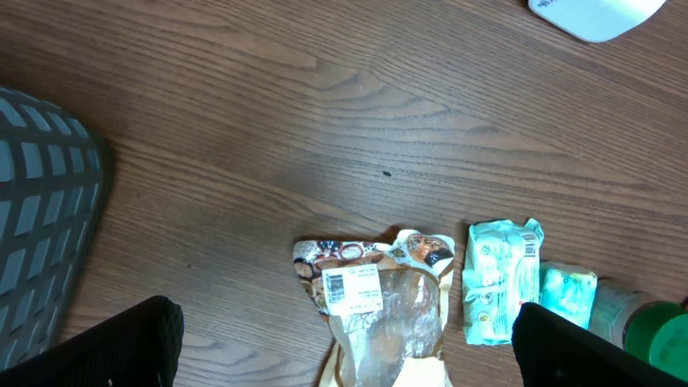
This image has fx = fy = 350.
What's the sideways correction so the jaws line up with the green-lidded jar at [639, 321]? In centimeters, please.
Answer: right: 25.7 centimeters
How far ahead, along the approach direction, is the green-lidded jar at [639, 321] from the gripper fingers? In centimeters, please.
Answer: 15.3 centimeters
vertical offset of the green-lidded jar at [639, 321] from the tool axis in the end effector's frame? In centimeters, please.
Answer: down: 16.1 centimeters
